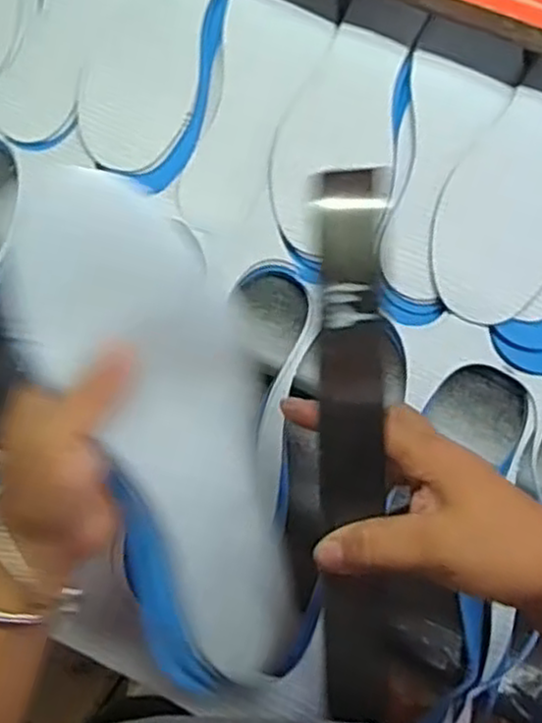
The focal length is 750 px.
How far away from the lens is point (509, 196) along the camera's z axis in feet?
1.90

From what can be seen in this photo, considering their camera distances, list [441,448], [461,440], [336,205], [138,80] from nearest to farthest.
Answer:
1. [336,205]
2. [441,448]
3. [461,440]
4. [138,80]

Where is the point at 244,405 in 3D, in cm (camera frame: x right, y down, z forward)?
(-1.3, 2.2, 38.0)

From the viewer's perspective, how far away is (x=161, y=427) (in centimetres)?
36.6

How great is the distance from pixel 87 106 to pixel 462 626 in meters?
0.49

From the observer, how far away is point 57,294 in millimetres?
336

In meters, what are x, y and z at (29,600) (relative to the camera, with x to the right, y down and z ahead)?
(-0.119, 0.118, 0.366)

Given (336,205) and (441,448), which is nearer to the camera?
(336,205)

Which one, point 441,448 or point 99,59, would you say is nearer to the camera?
point 441,448

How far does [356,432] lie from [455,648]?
9.77 inches

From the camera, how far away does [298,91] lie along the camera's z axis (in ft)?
2.01

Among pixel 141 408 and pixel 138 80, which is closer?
pixel 141 408

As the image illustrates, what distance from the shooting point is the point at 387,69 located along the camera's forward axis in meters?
0.62

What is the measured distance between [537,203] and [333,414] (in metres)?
0.33

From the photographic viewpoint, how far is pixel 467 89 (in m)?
0.61

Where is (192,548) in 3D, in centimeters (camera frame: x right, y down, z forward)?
(-3.9, 9.4, 37.4)

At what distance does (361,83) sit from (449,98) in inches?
2.84

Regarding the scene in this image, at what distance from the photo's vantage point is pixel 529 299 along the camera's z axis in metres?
0.56

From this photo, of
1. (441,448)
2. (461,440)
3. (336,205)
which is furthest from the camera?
(461,440)

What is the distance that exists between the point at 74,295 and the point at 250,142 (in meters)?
0.31

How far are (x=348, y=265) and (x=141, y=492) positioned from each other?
149 mm

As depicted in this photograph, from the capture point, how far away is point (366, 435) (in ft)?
1.13

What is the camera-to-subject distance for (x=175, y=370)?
36.4cm
